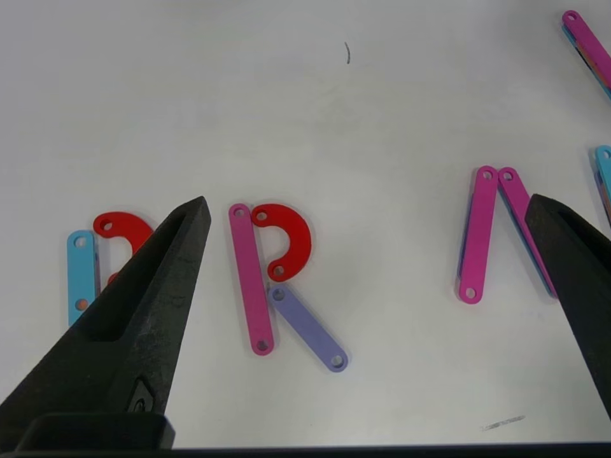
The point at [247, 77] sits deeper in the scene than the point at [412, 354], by 83 mm.
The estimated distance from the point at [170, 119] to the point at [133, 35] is 113 mm.
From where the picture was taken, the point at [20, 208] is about 374 mm away.
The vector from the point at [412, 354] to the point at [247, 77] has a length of 307 mm.
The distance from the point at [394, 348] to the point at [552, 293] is 152 mm.
